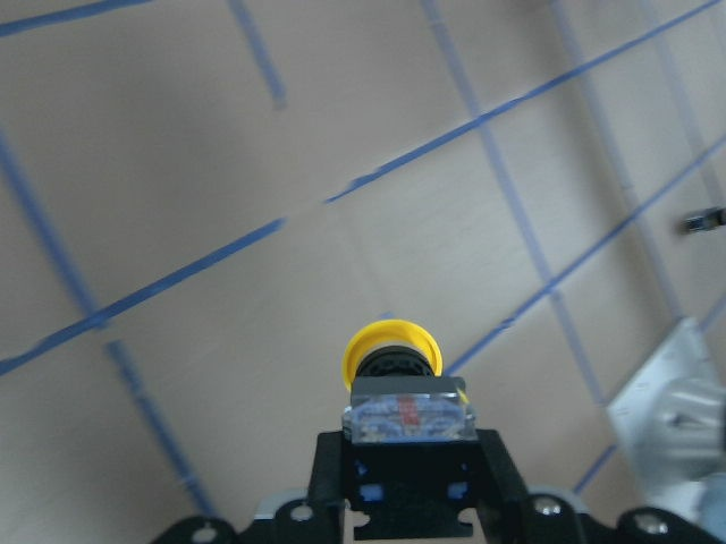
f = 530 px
The surface at column 79, row 23 appears at a camera distance of 18 inches.
The surface at column 459, row 407 lies at roughly 6 inches from the camera.
The camera is separated from the surface at column 28, row 428 by 16 inches.
Of the surface at column 211, row 340 and the surface at column 581, row 261, the shallower in depth is the surface at column 211, row 340.
The surface at column 459, row 407 and the surface at column 79, row 23 are 19 inches apart.
Between the surface at column 175, row 388 and the surface at column 305, row 159, the one that comes first in depth is the surface at column 175, row 388.
